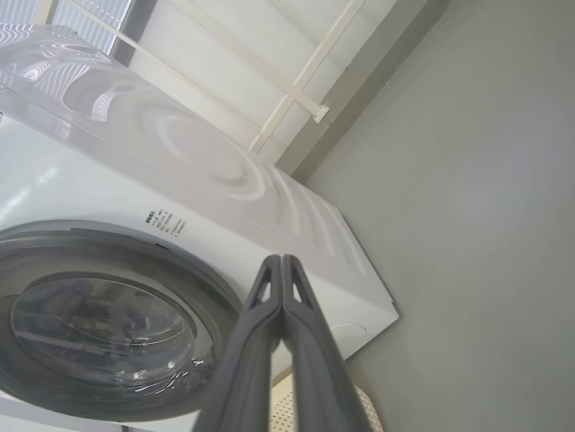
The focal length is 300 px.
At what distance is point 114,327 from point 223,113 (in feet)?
3.329

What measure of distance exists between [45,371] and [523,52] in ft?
3.918

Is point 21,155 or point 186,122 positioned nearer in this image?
point 21,155

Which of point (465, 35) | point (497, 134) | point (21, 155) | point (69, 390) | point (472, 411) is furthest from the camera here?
point (465, 35)

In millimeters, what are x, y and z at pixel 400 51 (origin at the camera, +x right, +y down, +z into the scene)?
(398, -583, 1098)

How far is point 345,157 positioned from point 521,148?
0.627 m

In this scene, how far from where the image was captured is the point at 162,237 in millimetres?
394

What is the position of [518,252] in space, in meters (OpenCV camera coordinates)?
(0.373, 0.059, 0.479)

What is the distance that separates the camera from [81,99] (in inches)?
17.08

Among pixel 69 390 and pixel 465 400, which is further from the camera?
pixel 69 390

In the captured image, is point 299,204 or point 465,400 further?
point 299,204

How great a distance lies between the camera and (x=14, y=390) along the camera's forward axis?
459mm

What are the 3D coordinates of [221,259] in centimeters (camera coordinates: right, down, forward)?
(-9.9, 6.4, 42.5)

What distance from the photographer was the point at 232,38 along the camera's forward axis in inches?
44.97

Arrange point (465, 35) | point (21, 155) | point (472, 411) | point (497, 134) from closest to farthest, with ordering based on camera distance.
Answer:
point (21, 155), point (472, 411), point (497, 134), point (465, 35)

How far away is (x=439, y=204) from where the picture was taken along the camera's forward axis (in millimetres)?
665

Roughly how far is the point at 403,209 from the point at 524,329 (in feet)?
1.273

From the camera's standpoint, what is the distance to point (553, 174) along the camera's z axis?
0.498m

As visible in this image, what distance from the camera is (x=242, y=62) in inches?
47.29

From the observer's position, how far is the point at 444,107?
82.4 centimetres

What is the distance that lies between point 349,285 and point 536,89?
1.790 feet

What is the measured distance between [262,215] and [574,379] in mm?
484

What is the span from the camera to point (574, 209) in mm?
445
